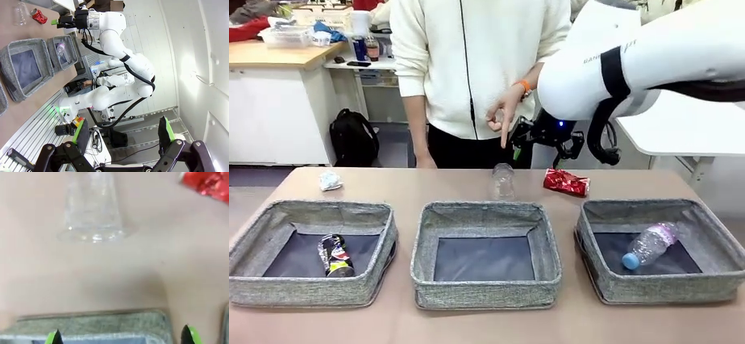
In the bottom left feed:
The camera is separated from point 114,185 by 12.2 in.
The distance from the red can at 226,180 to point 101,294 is 9.5 in.
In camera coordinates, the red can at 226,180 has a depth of 9.1 in.
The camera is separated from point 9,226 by 14.3 in.
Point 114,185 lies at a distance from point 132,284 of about 5.9 in.
